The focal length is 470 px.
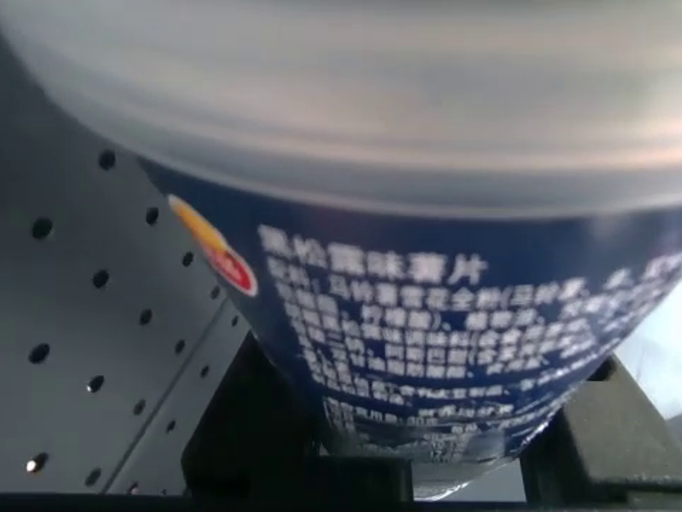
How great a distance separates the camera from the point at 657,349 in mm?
228

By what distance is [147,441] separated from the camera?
174mm

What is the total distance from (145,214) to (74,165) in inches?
1.09

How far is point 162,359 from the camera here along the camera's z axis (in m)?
0.169

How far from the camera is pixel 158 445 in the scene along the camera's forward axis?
18.1cm

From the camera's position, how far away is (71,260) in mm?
126

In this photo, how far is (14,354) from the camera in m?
0.119

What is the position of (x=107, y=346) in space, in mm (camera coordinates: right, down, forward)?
(-71, 28, 145)

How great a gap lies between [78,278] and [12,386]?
0.031 meters

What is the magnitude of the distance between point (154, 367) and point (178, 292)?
28mm

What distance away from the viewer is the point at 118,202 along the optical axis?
13.4cm

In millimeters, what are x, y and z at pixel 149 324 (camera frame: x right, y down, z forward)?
(-63, 23, 158)

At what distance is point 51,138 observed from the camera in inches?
4.44

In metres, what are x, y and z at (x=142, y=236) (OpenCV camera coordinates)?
(-0.060, -0.006, 0.145)

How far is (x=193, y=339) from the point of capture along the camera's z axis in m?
0.182
